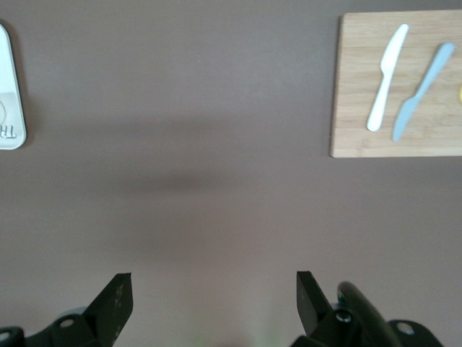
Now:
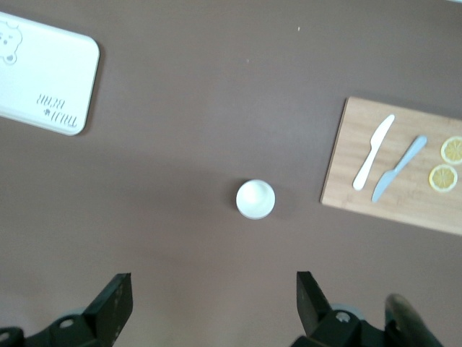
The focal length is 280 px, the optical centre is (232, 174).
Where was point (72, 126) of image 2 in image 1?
[12, 138]
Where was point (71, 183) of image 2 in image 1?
[36, 204]
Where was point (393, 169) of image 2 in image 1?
[413, 95]
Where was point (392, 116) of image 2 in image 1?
[404, 25]
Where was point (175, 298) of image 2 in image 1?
[191, 296]
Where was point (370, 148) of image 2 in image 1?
[382, 75]
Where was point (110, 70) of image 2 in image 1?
[31, 54]
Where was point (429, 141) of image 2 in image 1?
[457, 47]
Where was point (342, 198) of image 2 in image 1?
[357, 145]
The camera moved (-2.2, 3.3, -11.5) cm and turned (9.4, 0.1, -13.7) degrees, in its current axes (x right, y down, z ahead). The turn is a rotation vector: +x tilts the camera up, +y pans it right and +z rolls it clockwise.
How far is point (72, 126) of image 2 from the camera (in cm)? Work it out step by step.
Match in image 1: (12, 138)
Lens distortion: small
Without the rotation = (12, 138) rotated by (-9.4, -0.1, 13.7) degrees = (25, 134)
Parallax in x = 25 - 72 = -47 px
Pixels from centre = 25 - 232 = -207 px
Depth = (focal length * move right - pixels from centre * move ahead) / parallax = (280 * (-2.2) - (-207) * (-11.5)) / (-47) = (-616 - 2380.5) / (-47) = -2996.5 / (-47) = 63.8 cm
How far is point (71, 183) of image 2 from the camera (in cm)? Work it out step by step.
Match in image 1: (36, 204)
Lens distortion: small
Without the rotation = (36, 204) rotated by (-9.4, -0.1, 13.7) degrees = (25, 202)
Parallax in x = 25 - 71 = -46 px
Pixels from centre = 25 - 232 = -207 px
Depth = (focal length * move right - pixels from centre * move ahead) / parallax = (280 * (-2.2) - (-207) * (-11.5)) / (-46) = (-616 - 2380.5) / (-46) = -2996.5 / (-46) = 65.1 cm
